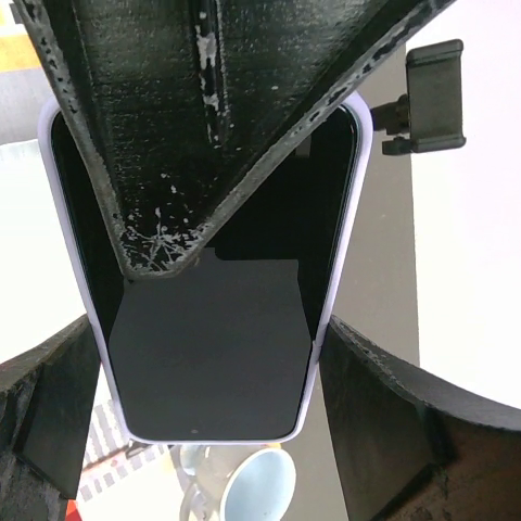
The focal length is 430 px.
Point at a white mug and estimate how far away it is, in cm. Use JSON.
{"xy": [225, 483], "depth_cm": 36.2}
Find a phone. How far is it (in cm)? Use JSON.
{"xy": [210, 347], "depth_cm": 14.1}
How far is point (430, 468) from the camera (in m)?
0.070
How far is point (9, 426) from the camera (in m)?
0.077
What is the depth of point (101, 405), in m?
0.387
